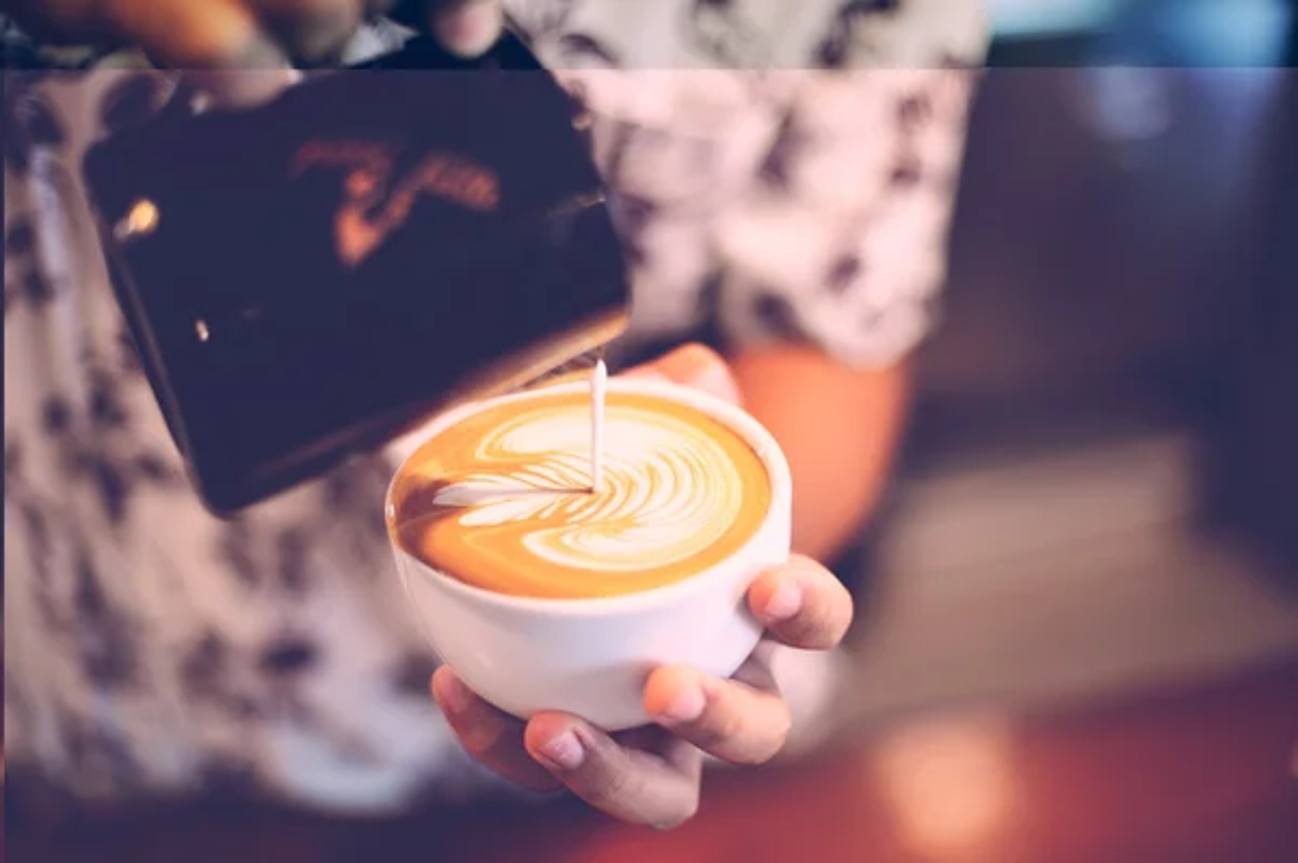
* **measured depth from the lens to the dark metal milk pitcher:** 43.9 cm
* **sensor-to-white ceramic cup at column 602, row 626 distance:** 42.9 cm
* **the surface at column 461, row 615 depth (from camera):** 43.8 cm
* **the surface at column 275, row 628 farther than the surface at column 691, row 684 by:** 11.5 cm
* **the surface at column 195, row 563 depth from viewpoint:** 54.1 cm
